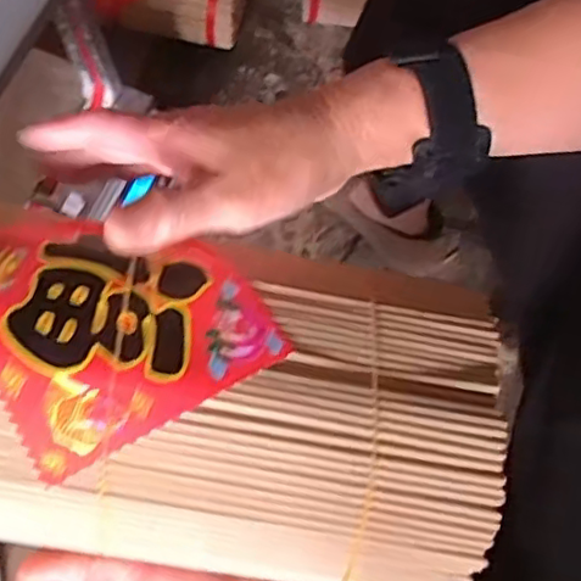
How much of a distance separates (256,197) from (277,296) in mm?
49

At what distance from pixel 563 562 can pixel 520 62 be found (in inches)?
8.99

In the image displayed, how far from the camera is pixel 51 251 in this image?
30.8 centimetres

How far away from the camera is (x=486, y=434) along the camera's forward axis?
314 millimetres

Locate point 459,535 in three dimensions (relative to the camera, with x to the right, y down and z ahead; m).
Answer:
(0.067, 0.097, 0.310)

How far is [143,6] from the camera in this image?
0.80m

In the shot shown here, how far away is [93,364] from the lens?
0.949ft

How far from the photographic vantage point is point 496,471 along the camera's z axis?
0.31m

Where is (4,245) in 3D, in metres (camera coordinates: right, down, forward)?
(-0.127, -0.020, 0.306)

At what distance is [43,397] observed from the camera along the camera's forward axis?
28.3cm

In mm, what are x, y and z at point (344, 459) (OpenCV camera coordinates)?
(20, 67, 302)

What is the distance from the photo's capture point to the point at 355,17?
853 mm

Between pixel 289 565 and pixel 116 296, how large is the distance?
13.6cm

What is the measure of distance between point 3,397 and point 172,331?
0.236 ft

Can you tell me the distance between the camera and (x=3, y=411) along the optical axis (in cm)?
28.4

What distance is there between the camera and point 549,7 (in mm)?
300

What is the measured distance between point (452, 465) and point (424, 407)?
0.082ft

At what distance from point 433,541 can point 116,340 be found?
0.504ft
